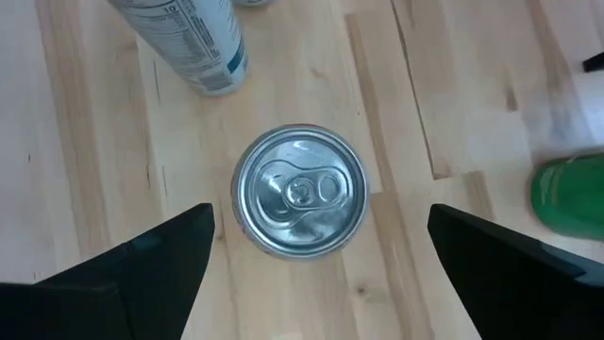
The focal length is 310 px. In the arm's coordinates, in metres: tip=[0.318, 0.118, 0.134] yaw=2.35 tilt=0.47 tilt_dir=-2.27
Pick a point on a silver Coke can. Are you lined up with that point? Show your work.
Silver Coke can: at (300, 192)
Spot straight below the gripper: (327, 215)
Gap right in the image ≈ -0.011 m
Gap up in the image ≈ 0.010 m
Image right, in the arm's axes = (cos(yaw), sin(yaw)) = (cos(2.35), sin(2.35)) = (-0.703, 0.711)
Image up, in the arm's axes = (-sin(yaw), cos(yaw)) = (-0.711, -0.703)
Move = gap right × image right + gap up × image up = -0.011 × (-0.703, 0.711) + 0.010 × (-0.711, -0.703) = (0.001, -0.015) m
New position = tip + move = (0.318, 0.118) + (0.001, -0.015) = (0.319, 0.103) m
Length of the move = √(0.001² + (-0.015)²) = 0.015 m
Lined up (within 0.02 m)? 0.015 < 0.02, so yes
